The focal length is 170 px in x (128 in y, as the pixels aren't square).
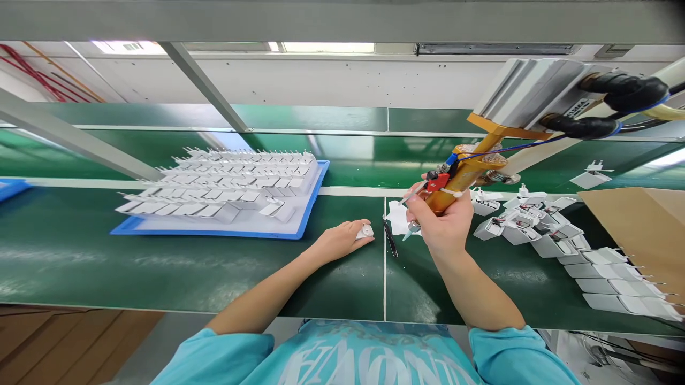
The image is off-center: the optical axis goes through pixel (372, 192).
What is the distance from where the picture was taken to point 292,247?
41.8 centimetres

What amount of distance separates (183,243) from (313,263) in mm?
349

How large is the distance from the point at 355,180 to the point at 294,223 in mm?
254

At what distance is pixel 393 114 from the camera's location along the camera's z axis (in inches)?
35.45

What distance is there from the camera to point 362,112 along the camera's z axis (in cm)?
92.3

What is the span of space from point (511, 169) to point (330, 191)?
0.439 m

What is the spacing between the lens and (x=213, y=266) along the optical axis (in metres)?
0.379

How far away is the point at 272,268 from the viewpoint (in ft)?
1.242

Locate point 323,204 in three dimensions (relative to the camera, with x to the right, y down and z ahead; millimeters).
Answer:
(-144, 46, 495)

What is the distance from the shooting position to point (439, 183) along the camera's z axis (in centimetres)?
15.1

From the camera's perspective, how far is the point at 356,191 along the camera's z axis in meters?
0.502

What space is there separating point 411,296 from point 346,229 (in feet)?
0.681

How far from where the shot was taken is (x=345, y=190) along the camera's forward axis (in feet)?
1.682

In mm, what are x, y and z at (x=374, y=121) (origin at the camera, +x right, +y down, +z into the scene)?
(10, -480, 860)

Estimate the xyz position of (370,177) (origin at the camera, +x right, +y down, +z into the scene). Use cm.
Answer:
(-0.4, -6.8, 56.1)

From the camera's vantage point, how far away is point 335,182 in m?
0.571
